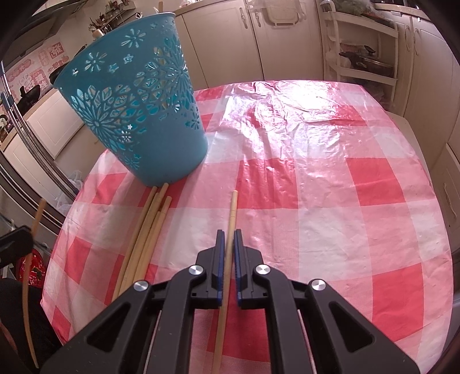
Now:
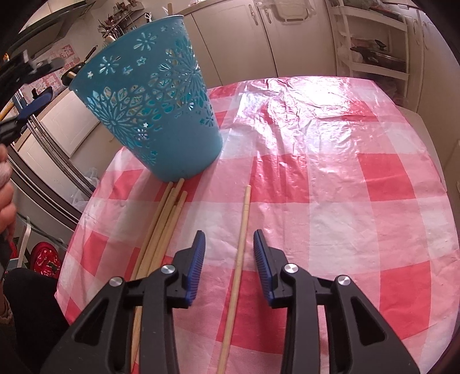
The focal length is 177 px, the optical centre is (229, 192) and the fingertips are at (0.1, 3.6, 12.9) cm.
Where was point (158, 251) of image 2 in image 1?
[142, 259]
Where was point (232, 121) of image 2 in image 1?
[217, 124]
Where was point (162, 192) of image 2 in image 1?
[145, 197]
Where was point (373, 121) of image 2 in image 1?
[362, 125]
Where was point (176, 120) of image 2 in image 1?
[160, 122]
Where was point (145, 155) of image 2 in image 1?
[128, 158]
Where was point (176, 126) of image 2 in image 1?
[160, 128]
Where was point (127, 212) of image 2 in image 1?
[110, 217]
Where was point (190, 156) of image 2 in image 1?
[174, 160]
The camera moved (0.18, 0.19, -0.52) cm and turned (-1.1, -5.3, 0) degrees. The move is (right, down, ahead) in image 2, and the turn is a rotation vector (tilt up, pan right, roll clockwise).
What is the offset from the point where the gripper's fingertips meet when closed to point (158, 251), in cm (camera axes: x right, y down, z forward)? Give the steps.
Match in image 1: (142, 259)
Lens distortion: too large to triangulate
Depth: about 14.5 cm
Right of the camera: about -6.5 cm
Down from the camera: about 5.4 cm
Offset = (right, down, depth) - fingertips = (-6.5, 5.4, 14.5) - (0.1, 3.6, 12.9) = (-6.6, 1.8, 1.6) cm
Between the fingers? no
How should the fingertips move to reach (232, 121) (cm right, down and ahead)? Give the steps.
Match in image 1: (217, 124)
Lens distortion: small
Corrected for the turn = (217, 124) rotated by (1.1, 5.3, 0) degrees = (233, 120)
Shift in x = 233 - 232 = 1 px, too small to triangulate
Depth: about 23.5 cm
Right of the camera: about 0.3 cm
Down from the camera: about -10.0 cm
Offset = (right, down, depth) - fingertips = (0.3, -10.0, 23.5) - (0.1, 3.6, 12.9) = (0.2, -13.6, 10.6) cm
Between the fingers? no
